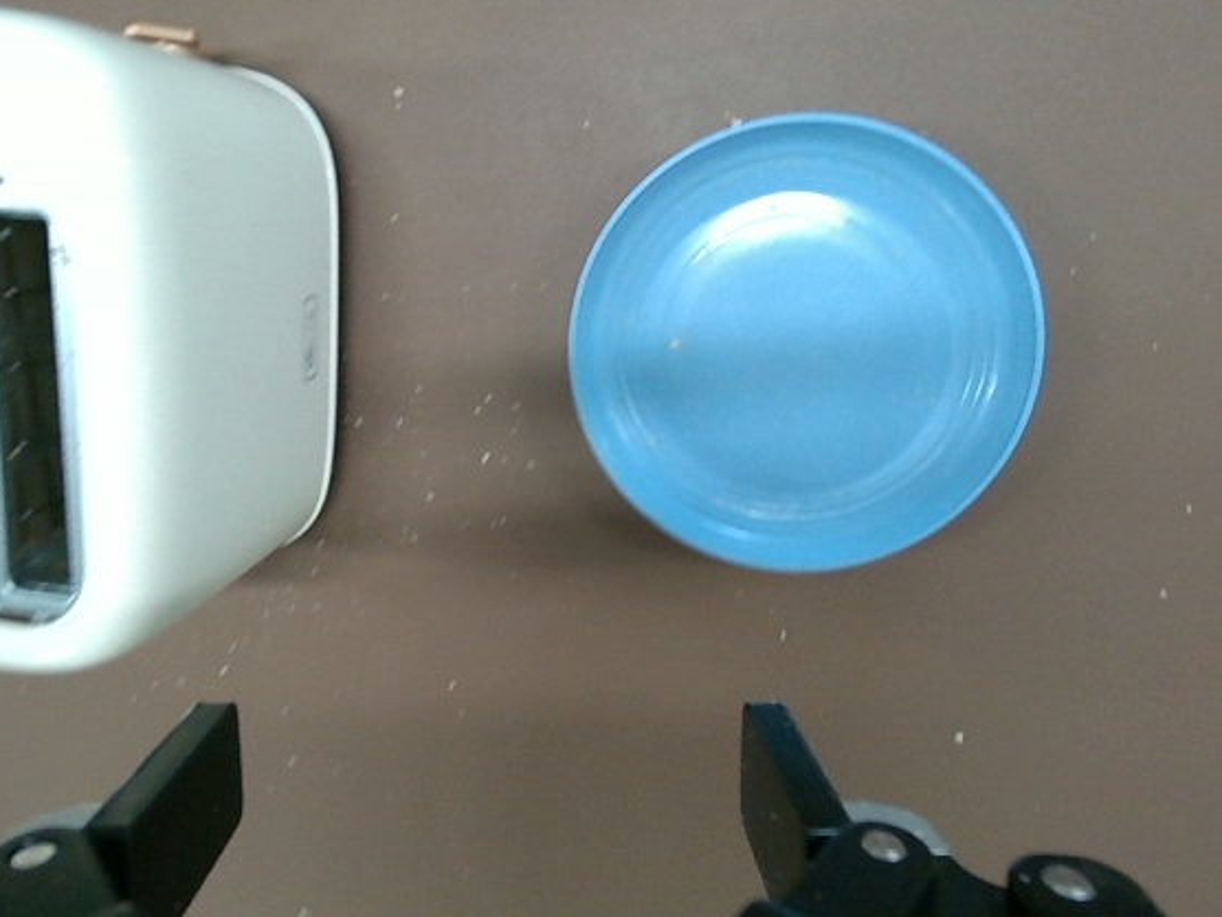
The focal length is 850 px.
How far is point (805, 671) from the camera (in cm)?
42.1
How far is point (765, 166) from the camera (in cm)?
36.5
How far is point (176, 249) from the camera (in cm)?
28.0
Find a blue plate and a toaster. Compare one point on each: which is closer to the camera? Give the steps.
Blue plate: at (807, 322), depth ≈ 38.2 cm
Toaster: at (89, 267), depth ≈ 26.1 cm
Depths: 26.1 < 38.2
Closer to the camera: toaster
